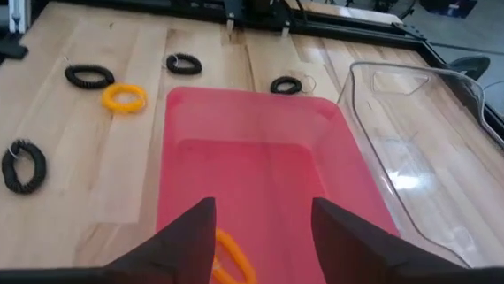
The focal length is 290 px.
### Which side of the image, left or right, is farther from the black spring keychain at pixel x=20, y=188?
Right

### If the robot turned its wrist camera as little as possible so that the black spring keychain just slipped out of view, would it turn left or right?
Right

